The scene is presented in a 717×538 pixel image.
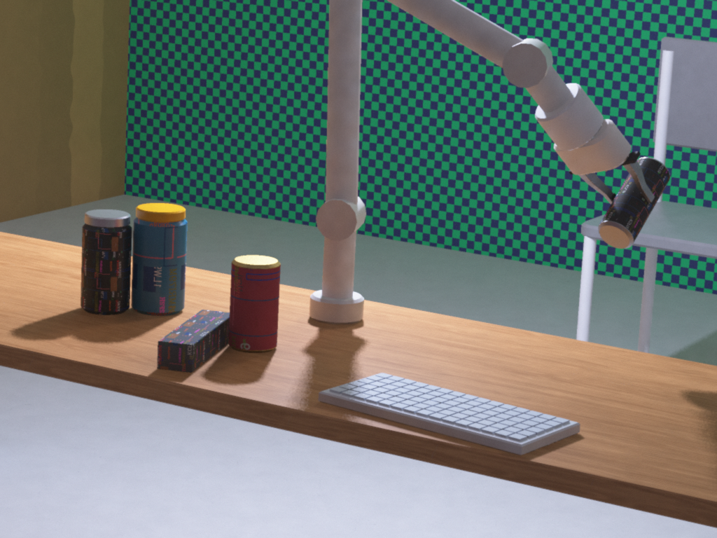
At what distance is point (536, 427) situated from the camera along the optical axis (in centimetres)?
250.4

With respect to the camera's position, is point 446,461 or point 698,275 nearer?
point 446,461

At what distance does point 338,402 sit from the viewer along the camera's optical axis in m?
2.597

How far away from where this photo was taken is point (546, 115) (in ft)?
9.243

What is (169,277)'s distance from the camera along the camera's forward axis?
2987mm

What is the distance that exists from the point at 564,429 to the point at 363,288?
3.475m

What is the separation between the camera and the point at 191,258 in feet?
20.515

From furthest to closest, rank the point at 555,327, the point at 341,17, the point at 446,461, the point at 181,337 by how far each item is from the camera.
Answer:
the point at 555,327 > the point at 341,17 > the point at 181,337 > the point at 446,461

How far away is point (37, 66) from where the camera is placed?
664.8 centimetres

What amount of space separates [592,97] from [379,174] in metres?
0.780

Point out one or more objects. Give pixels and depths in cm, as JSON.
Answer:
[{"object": "keyboard", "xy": [451, 413], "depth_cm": 253.9}]

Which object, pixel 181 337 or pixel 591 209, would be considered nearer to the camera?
pixel 181 337

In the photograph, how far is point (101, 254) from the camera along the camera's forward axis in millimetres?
2963

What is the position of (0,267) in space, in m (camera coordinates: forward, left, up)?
(3.246, 0.553, 0.003)

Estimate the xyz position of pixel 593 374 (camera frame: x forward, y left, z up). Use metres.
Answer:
(2.813, -0.314, -0.141)

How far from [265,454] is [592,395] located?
1812 millimetres

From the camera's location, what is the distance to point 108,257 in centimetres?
296.4

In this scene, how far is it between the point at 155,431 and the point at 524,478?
2.222m
